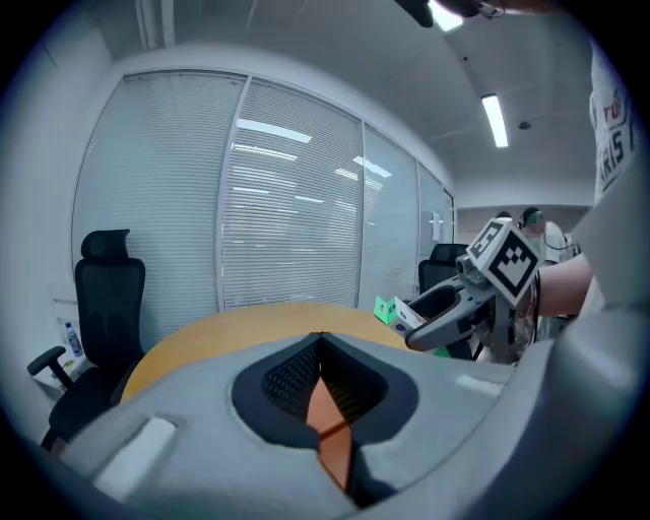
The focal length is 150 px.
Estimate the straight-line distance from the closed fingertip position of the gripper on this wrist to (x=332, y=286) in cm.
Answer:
115.7

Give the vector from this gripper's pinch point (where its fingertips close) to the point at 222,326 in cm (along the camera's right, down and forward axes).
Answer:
(-44.3, 24.4, 44.8)

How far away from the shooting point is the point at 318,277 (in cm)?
117.3

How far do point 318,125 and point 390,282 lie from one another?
173.9 cm

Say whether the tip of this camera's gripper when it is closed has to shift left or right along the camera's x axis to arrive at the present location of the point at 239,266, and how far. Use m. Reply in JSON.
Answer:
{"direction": "left", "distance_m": 0.529}

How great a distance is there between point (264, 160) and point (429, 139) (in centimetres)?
324.5

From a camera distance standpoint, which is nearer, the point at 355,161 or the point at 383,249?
the point at 355,161

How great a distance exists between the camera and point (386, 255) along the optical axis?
158.7cm

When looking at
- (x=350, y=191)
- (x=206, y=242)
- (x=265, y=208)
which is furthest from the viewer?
(x=350, y=191)

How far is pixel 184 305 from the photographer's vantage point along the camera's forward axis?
708mm

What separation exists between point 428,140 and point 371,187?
2.329m

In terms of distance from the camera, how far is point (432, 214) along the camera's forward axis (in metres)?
2.213

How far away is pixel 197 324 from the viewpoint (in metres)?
0.534

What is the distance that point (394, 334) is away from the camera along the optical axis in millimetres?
572

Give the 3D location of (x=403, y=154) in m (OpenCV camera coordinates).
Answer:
(1.079, -1.394, 1.713)

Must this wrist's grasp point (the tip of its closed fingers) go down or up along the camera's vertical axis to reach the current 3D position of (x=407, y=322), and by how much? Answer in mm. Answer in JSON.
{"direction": "down", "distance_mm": 21}

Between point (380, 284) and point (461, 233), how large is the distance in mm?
3532

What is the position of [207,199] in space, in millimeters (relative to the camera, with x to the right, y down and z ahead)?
(-684, -342, 745)

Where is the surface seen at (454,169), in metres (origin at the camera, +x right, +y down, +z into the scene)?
(3.431, -2.333, 2.974)

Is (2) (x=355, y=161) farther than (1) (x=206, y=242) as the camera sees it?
Yes

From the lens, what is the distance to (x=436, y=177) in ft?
7.521

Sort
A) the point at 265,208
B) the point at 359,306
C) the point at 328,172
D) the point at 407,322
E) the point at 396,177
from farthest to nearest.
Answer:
the point at 396,177, the point at 359,306, the point at 328,172, the point at 265,208, the point at 407,322

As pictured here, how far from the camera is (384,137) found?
1.499 metres

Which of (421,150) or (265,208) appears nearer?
(265,208)

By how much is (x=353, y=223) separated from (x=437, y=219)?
6.825ft

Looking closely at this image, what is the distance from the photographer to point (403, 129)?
5.735ft

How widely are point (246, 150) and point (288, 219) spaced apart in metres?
0.550
